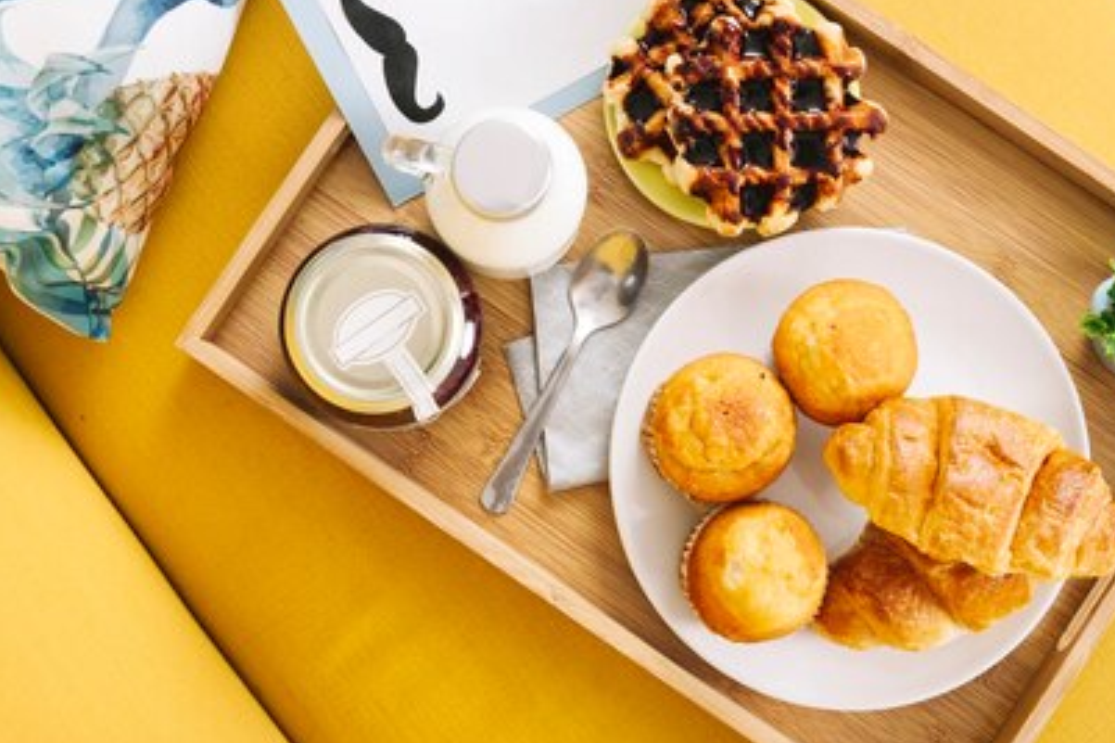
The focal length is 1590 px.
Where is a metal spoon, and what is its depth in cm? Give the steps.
Pixel: (590, 313)
Edges: (487, 510), (632, 232)
Span in pixels = sqrt((632 - 487)**2 + (510 - 232)**2) = 314 px
True span ~ 13.9 cm
Distance from the camera = focal length * true span / span in pixels = 1590 * 13.9 / 314 = 70.4 cm
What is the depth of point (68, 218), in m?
0.69
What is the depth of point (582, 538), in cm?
71.8
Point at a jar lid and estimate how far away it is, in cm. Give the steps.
Pixel: (382, 326)
Edges: (315, 251), (449, 404)
Span in pixels = sqrt((449 - 315)**2 + (404 - 251)**2) = 203 px
True span ~ 8.7 cm
Distance from the camera = focal length * true span / span in pixels = 1590 * 8.7 / 203 = 68.1 cm
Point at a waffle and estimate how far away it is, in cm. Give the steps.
Pixel: (743, 104)
Edges: (643, 23), (849, 185)
Span in pixels = sqrt((849 - 643)**2 + (185 - 23)**2) = 262 px
True span ~ 11.2 cm
Distance from the camera = focal length * true span / span in pixels = 1590 * 11.2 / 262 = 68.0 cm
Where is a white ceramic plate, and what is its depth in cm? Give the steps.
Pixel: (952, 363)
Edges: (757, 685), (907, 235)
Span in pixels = sqrt((907 - 757)**2 + (685 - 235)**2) = 474 px
True span ~ 21.0 cm
Distance from the camera = focal length * true span / span in pixels = 1590 * 21.0 / 474 = 70.4 cm
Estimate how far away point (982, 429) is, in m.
0.65
